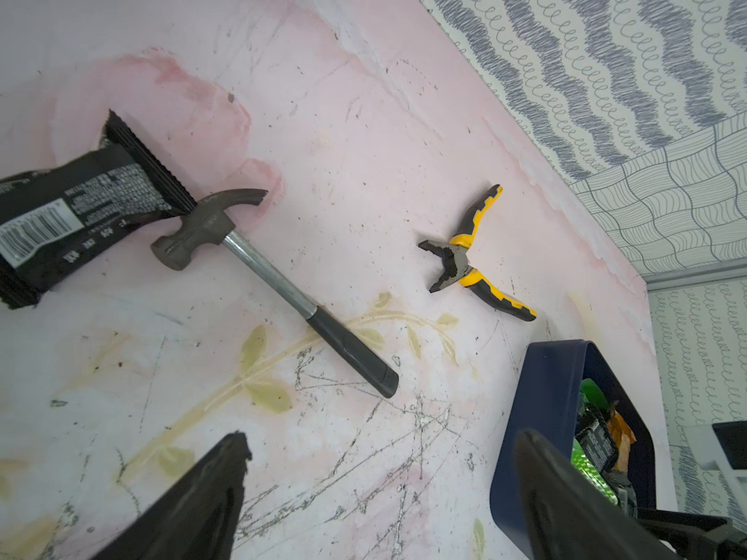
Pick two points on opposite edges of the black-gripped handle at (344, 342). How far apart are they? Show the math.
Physical size ≈ 7.7 cm
Edges: (314, 313), (395, 390)
Size in pixels = √((395 − 314)² + (390 − 313)²) = 112 px
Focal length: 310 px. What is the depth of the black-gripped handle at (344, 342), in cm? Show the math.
Depth = focal length × physical size ÷ size in pixels = 310 × 7.7 ÷ 112 = 21.3 cm
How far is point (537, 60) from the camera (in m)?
0.44
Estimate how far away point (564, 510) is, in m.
0.07
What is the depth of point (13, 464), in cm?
12.0
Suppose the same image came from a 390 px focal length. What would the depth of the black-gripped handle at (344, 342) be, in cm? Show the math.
Depth = focal length × physical size ÷ size in pixels = 390 × 7.7 ÷ 112 = 26.8 cm
